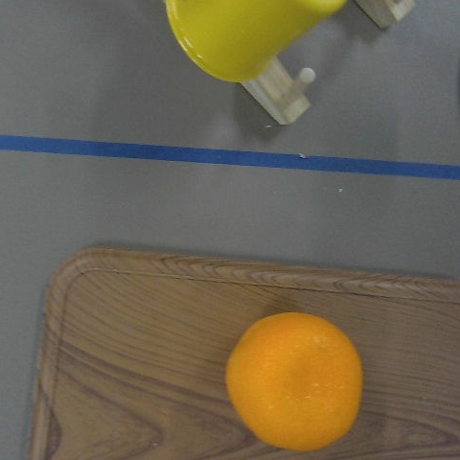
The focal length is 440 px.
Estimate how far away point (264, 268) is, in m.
0.295
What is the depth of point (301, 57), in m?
0.309
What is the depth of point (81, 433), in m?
0.282
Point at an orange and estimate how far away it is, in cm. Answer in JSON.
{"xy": [294, 379], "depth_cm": 24.4}
